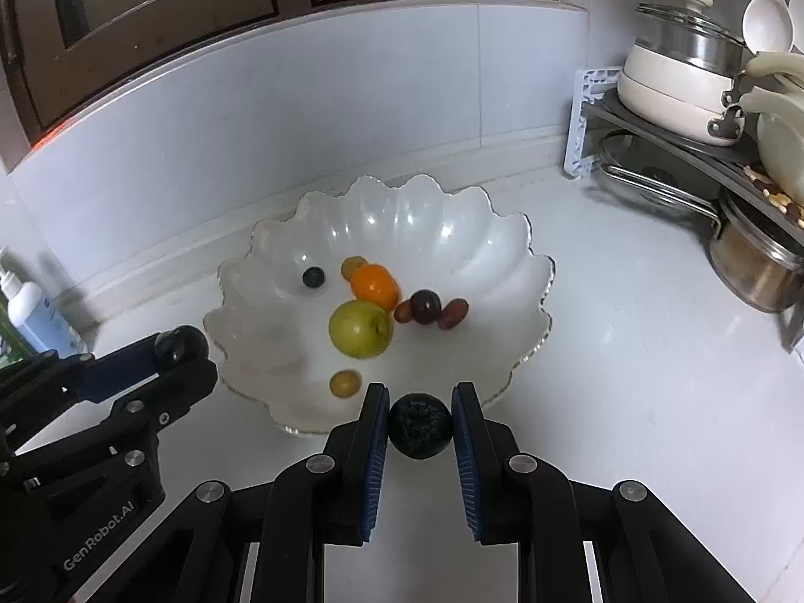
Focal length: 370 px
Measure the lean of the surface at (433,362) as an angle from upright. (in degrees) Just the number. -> 86
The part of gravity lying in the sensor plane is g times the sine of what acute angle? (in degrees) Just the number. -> 42
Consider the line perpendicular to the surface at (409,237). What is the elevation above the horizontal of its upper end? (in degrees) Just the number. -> 47
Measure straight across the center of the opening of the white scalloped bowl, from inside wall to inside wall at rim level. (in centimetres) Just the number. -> 26.4
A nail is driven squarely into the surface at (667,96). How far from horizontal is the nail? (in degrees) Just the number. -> 13
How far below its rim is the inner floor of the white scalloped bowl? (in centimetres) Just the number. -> 5.9
